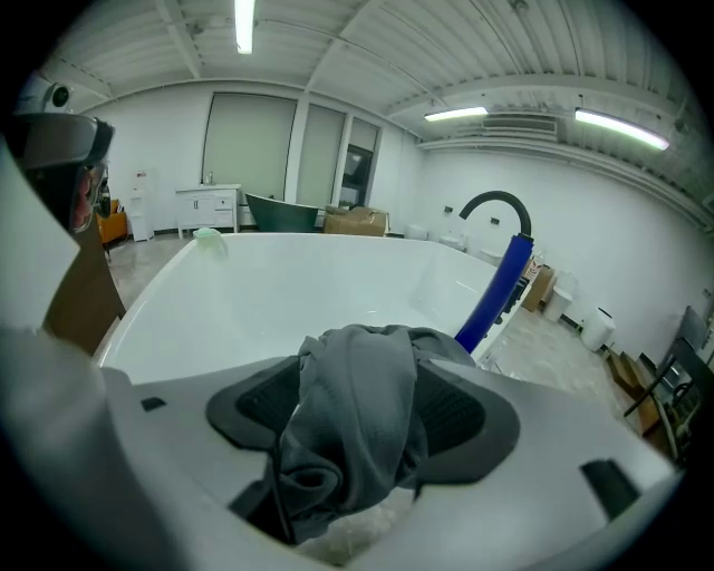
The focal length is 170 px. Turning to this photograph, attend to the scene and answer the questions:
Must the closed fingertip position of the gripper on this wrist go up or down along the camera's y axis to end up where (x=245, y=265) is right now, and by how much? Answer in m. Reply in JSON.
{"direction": "up", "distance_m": 0.109}

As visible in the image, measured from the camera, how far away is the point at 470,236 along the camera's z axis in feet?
10.26

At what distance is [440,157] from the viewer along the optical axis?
11.017 ft

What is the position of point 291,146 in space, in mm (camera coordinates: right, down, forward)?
(-1187, -2463, 2528)

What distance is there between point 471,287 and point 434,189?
375.9 cm

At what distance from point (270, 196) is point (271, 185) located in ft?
0.71

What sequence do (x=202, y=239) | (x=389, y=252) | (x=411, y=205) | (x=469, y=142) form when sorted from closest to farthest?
(x=202, y=239)
(x=389, y=252)
(x=469, y=142)
(x=411, y=205)

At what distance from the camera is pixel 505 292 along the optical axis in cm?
17.4

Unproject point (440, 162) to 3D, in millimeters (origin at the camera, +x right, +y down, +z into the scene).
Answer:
(2062, -2877, 3382)

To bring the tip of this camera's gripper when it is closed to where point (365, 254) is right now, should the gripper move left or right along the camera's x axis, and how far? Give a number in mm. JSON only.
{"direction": "right", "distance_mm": 59}

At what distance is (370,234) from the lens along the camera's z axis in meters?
2.45

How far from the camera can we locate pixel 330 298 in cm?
87.2

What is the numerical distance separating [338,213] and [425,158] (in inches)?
122.11

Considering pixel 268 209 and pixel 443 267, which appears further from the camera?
pixel 268 209

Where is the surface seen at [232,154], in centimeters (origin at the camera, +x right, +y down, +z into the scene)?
(-219.9, -223.5, 218.0)

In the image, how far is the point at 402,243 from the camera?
1.04m

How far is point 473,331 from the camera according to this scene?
0.21m

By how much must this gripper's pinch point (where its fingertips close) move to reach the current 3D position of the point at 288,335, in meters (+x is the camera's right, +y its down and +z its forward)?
(-0.326, 0.222, 0.668)

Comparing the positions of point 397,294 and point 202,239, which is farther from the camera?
point 397,294

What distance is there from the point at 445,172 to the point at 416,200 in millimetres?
1066

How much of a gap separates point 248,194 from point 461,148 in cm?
438.4

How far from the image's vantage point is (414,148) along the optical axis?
348.0 centimetres

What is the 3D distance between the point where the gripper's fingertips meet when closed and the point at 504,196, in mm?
479

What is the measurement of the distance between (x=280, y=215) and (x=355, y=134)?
249.1 cm

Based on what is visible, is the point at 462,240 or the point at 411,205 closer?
the point at 462,240

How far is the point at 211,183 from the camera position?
6.835 feet

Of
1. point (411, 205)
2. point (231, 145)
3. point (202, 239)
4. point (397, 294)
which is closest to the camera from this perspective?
point (202, 239)
